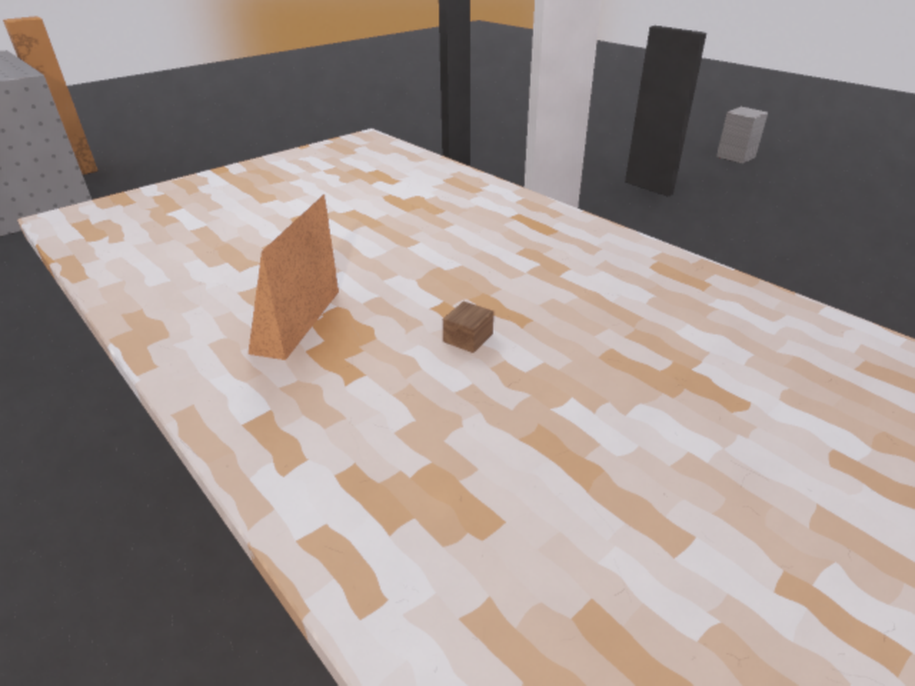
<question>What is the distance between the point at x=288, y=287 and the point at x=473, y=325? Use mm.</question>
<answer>about 189 mm</answer>
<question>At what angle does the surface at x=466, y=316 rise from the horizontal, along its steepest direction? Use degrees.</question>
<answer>about 0 deg</answer>
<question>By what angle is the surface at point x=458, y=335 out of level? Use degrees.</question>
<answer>about 90 deg</answer>
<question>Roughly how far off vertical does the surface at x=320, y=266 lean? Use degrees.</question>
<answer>about 0 deg</answer>
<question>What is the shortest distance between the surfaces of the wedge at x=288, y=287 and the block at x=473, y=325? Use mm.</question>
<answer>about 148 mm</answer>
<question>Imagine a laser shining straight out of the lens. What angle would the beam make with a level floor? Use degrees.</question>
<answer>about 36 deg</answer>
